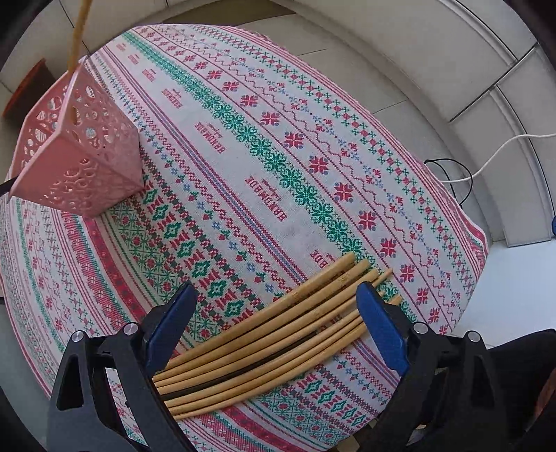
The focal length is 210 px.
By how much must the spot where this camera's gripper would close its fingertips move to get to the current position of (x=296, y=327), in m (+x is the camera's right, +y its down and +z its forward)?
(0.013, 0.034, 0.004)

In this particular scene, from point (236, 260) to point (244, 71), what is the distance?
0.18m

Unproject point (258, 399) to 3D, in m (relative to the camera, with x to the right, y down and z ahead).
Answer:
(-0.016, 0.135, 0.128)

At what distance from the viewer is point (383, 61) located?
462 mm

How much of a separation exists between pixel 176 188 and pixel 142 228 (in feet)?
0.13

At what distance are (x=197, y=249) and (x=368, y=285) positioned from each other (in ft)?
0.37

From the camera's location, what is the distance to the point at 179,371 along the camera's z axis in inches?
4.92

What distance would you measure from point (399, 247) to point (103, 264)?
0.815 ft

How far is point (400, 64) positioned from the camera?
407 millimetres

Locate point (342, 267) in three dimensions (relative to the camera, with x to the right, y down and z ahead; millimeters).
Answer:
(46, 29, 147)

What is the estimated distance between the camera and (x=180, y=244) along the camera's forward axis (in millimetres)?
144

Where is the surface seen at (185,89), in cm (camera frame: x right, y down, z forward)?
(-9.2, -13.7, 16.5)

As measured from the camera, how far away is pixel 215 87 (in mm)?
167

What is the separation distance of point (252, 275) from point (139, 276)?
0.09 meters

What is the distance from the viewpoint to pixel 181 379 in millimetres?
123

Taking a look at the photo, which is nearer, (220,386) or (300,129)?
(220,386)

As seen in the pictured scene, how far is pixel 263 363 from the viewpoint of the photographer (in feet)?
0.43

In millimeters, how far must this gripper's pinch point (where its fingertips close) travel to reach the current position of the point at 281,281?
15

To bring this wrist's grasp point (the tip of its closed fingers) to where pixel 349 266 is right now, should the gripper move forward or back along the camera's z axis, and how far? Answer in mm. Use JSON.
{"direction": "forward", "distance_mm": 19}

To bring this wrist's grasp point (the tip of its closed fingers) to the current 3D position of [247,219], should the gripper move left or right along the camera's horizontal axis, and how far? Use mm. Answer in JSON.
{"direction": "left", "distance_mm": 21}

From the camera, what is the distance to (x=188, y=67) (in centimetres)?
17.1

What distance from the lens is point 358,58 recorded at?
52.1 centimetres

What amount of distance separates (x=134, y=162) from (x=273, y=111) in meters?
0.12

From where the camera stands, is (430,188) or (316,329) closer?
(316,329)

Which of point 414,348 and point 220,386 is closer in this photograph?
point 414,348

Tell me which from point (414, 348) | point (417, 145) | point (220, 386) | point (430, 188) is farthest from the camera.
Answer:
point (417, 145)

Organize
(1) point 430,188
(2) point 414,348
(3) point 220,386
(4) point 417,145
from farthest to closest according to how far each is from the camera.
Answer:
(4) point 417,145 > (1) point 430,188 > (3) point 220,386 > (2) point 414,348
